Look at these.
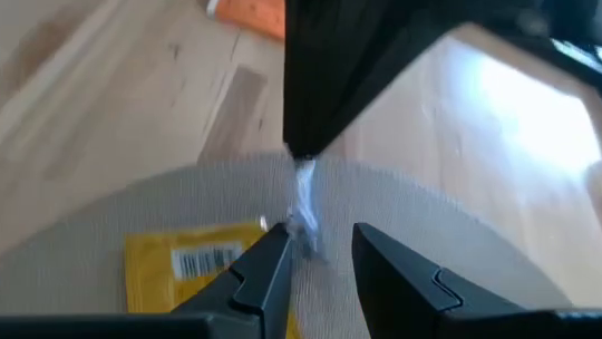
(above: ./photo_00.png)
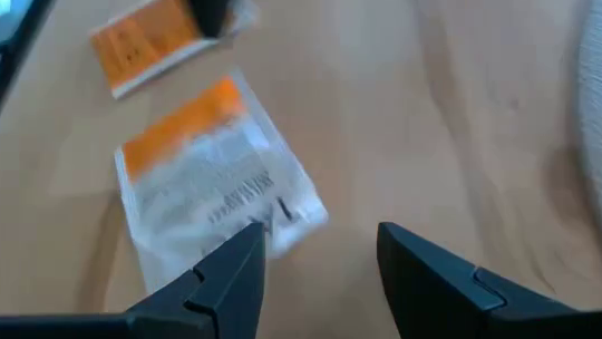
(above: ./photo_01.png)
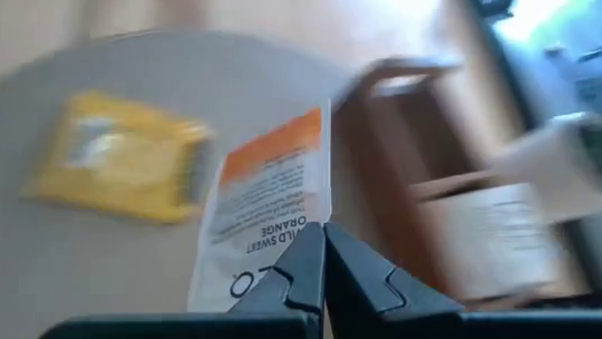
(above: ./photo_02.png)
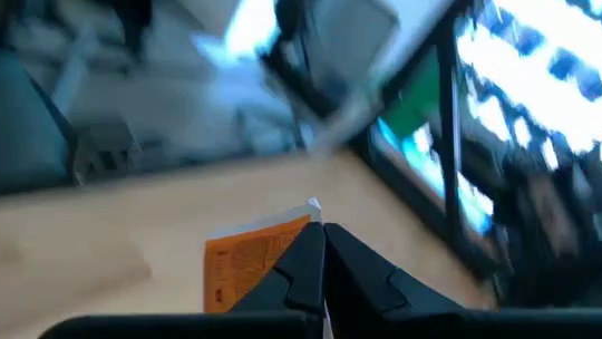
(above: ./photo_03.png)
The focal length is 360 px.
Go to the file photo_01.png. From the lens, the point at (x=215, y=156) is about 141 millimeters away.
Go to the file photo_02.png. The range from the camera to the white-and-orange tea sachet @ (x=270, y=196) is 134 millimeters.
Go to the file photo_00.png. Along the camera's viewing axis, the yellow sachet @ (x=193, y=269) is 143 millimeters out.
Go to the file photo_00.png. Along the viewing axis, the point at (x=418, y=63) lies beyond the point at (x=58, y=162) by 163 millimeters.
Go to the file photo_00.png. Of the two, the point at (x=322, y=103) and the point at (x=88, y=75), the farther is the point at (x=88, y=75).
